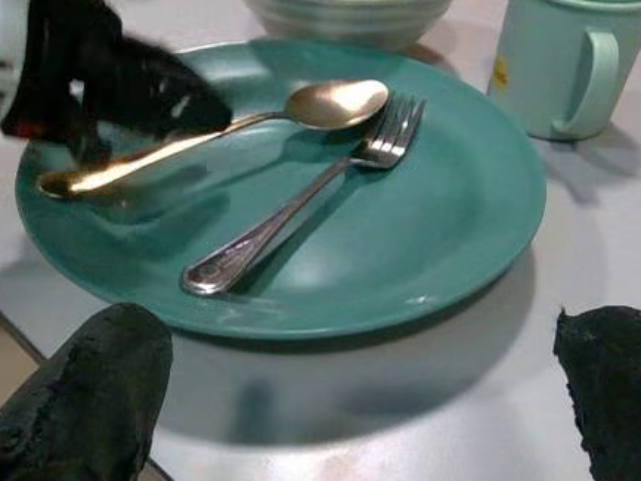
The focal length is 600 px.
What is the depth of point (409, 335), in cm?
23.1
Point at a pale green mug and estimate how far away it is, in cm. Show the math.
Location: (579, 15)
Opposite edges: (506, 15), (627, 71)
Size in the image = sqrt((627 - 506)^2 + (71 - 15)^2) = 133 px
Physical size ≈ 7.0 cm
Distance = focal length * physical size / size in the image = 600 * 7.0 / 133 = 31.6 cm
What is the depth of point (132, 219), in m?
0.266
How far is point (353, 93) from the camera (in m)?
0.323
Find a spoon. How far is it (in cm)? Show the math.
Location: (333, 105)
Opposite edges: (37, 180), (387, 91)
Size in the image = sqrt((387 - 37)^2 + (180 - 91)^2) = 361 px
Physical size ≈ 17.9 cm
Distance = focal length * physical size / size in the image = 600 * 17.9 / 361 = 29.8 cm
